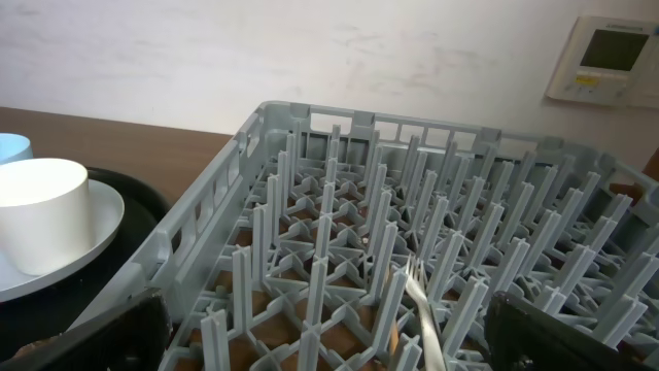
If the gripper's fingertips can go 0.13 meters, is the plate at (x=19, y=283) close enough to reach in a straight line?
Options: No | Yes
No
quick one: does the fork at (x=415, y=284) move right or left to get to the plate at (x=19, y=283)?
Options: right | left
left
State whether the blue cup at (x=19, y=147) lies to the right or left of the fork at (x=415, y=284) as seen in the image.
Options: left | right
left
